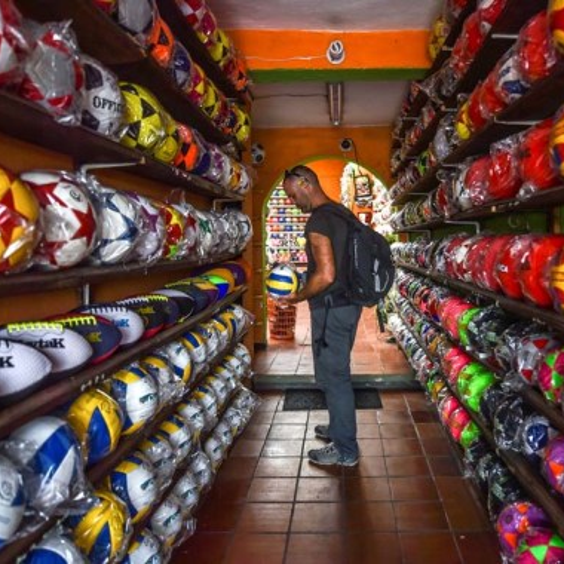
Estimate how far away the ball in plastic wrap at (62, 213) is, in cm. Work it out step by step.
Opposite edges: (58, 171), (58, 269)
Physical span ~ 30.2 cm
Span in pixels = 269 - 171 = 98 px
Focal length ~ 570 px
Depth = focal length * physical span / span in pixels = 570 * 30.2 / 98 = 175.7 cm
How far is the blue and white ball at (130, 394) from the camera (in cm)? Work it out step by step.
Opposite edges: (127, 366), (144, 424)
Physical span ~ 23.8 cm
Span in pixels = sqrt((144 - 127)**2 + (424 - 366)**2) = 60 px
Depth = focal length * physical span / span in pixels = 570 * 23.8 / 60 = 226.1 cm
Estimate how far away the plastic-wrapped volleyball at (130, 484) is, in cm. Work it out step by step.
Opposite edges: (119, 463), (153, 506)
Physical span ~ 21.5 cm
Span in pixels = sqrt((153 - 119)**2 + (506 - 463)**2) = 55 px
Depth = focal length * physical span / span in pixels = 570 * 21.5 / 55 = 222.8 cm
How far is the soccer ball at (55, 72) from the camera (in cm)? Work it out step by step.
Opposite edges: (66, 20), (60, 122)
Physical span ~ 30.6 cm
Span in pixels = sqrt((66 - 60)**2 + (122 - 20)**2) = 102 px
Depth = focal length * physical span / span in pixels = 570 * 30.6 / 102 = 171.0 cm
